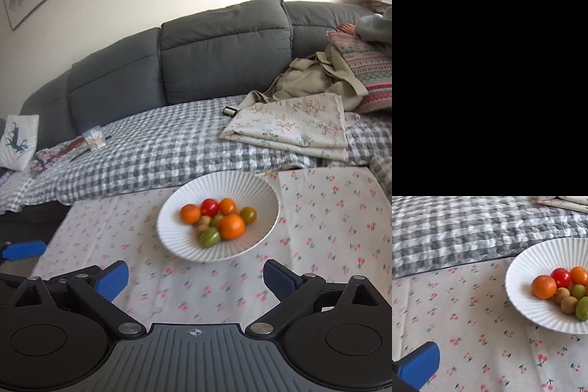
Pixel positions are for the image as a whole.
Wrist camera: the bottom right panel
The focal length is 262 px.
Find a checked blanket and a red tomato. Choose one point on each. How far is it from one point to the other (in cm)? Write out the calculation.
Checked blanket: pixel (456, 223), depth ≈ 50.1 cm
Red tomato: pixel (561, 277), depth ≈ 40.1 cm
Offset across the image ≈ 22.2 cm
Depth offset = 50.1 - 40.1 = 10.0 cm
Total distance = √(offset across the image² + depth offset²) = √(22.2² + 10.0²) = 24.3 cm
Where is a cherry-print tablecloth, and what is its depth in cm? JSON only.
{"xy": [490, 356], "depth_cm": 34.2}
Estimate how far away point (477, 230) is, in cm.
49.4
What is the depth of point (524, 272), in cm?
42.2
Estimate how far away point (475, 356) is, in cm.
34.4
